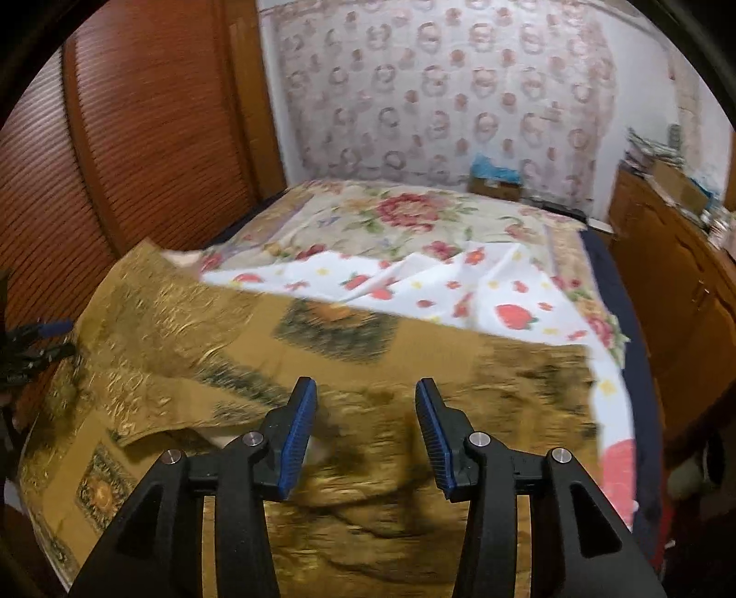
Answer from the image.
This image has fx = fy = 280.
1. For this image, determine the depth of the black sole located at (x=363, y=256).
Black sole not found
